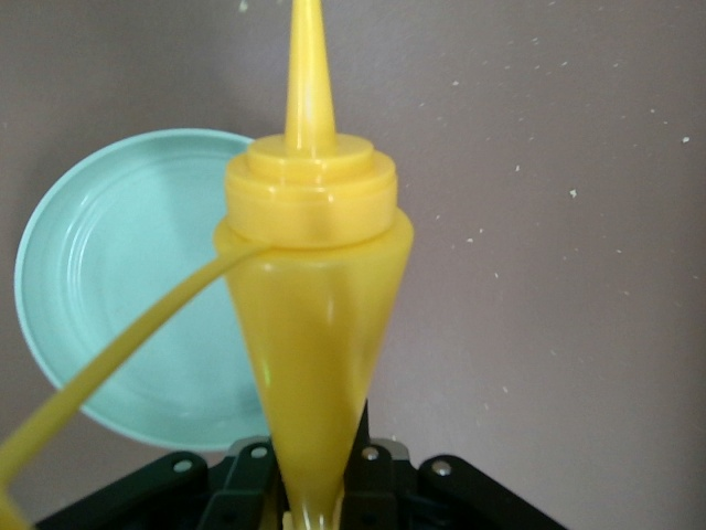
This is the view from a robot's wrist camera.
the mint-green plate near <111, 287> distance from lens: 0.255 m
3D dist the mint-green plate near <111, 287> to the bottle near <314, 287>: 0.212 m
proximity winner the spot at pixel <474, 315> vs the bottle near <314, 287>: the bottle near <314, 287>
